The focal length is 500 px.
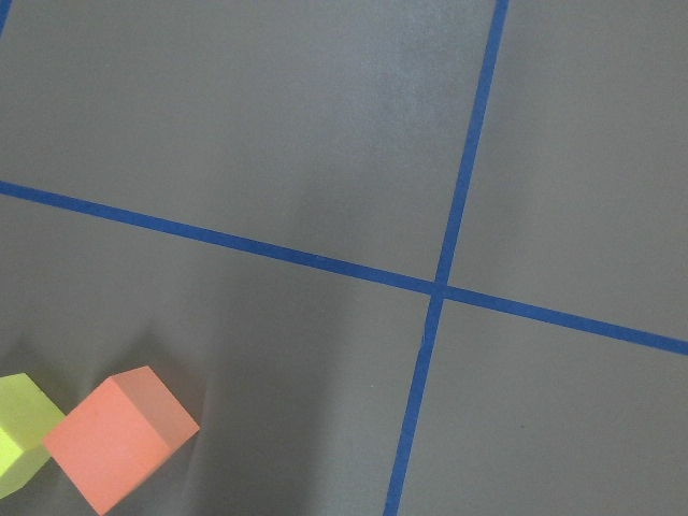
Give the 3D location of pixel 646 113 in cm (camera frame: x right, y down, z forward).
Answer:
(22.8, -10.8, 37.3)

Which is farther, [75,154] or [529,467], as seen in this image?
[75,154]

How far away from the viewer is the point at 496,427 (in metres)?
0.355

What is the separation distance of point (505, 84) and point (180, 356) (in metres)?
0.327

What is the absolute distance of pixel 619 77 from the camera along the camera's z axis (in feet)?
1.240

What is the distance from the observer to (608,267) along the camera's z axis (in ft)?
1.188

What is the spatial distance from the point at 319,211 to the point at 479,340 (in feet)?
0.505

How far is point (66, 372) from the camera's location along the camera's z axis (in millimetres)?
384

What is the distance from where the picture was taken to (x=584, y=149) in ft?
1.226

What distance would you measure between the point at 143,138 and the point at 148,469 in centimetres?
25.1

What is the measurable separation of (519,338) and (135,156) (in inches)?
13.03

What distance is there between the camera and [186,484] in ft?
1.203

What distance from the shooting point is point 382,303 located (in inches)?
14.64

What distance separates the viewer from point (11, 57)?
0.422 m

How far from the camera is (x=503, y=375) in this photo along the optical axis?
1.177 ft

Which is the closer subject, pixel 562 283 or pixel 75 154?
pixel 562 283

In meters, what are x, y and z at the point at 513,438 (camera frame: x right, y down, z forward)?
(0.120, 0.130, 0.353)

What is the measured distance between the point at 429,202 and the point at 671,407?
0.734ft

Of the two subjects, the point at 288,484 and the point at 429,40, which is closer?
the point at 288,484

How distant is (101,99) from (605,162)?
0.404 metres

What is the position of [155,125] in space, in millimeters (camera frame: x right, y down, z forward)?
(-154, -107, 404)
